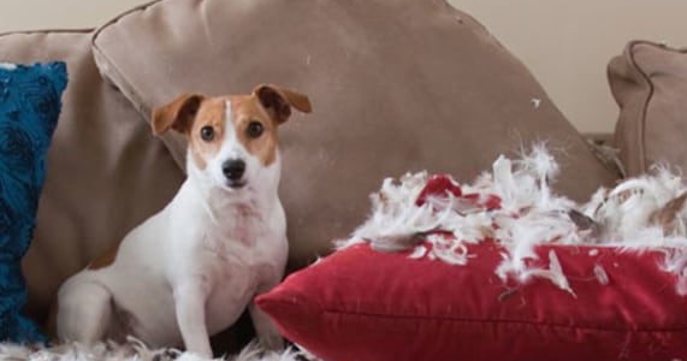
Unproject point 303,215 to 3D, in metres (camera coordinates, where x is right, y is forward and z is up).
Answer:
(-0.06, 1.54, -0.06)

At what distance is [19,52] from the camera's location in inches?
65.4

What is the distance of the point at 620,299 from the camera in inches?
41.0

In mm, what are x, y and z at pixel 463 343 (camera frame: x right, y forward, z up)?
(124, 1026, -169)

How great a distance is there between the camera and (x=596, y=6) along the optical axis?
211 cm

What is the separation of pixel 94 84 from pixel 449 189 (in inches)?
26.8

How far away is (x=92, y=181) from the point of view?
1.61 meters

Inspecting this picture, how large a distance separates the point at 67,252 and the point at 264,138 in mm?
403

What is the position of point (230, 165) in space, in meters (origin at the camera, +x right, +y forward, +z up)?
(-0.16, 1.40, 0.02)

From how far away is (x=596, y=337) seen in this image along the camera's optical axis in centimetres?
103

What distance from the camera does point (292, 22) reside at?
162cm

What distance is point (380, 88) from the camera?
1587 millimetres

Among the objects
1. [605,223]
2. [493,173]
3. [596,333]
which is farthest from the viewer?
[493,173]

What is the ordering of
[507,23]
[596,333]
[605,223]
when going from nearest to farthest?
[596,333], [605,223], [507,23]

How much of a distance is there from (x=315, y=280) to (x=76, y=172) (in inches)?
28.0

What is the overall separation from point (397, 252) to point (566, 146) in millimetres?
632

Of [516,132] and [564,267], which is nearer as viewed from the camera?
[564,267]

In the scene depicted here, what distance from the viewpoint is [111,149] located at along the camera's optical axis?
5.32 feet

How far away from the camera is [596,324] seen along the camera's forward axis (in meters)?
1.03

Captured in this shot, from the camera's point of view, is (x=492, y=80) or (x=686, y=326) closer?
(x=686, y=326)

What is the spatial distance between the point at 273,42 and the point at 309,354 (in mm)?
684

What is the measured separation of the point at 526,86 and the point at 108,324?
78 cm

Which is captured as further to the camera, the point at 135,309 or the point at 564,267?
the point at 135,309
